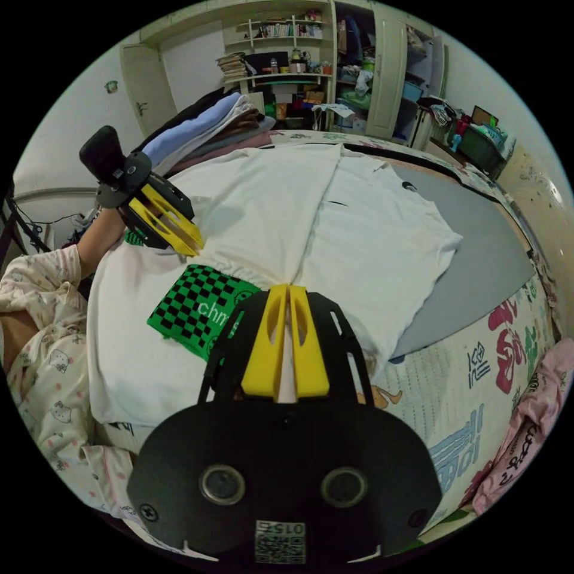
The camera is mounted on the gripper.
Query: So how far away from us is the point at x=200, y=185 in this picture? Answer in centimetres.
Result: About 42.3 cm.
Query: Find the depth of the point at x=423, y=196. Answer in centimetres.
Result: About 40.8 cm.
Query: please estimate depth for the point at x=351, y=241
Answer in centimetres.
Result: About 30.5 cm.
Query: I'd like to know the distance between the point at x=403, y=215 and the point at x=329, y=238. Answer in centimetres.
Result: About 24.1 cm.
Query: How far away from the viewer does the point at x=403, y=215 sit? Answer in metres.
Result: About 0.345 m.
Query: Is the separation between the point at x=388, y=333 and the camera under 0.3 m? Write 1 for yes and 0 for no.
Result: 1
